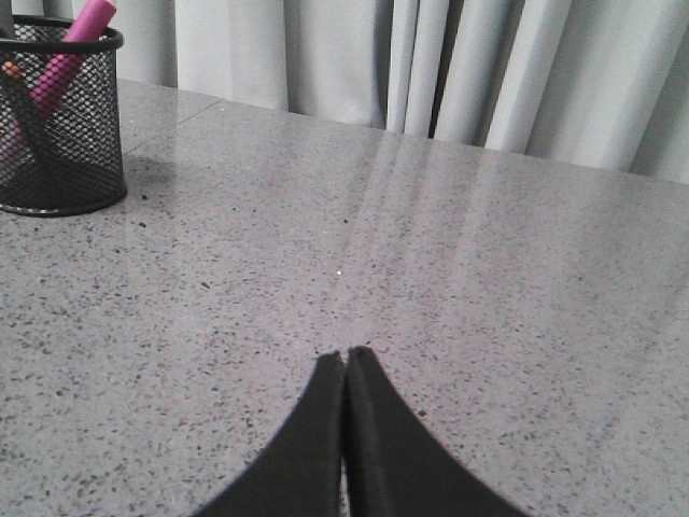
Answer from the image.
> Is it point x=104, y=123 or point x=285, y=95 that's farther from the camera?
Probably point x=285, y=95.
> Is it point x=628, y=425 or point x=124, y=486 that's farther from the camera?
Probably point x=628, y=425.
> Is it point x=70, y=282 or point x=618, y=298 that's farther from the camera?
Probably point x=618, y=298.
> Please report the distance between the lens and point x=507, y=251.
0.361 m or so.
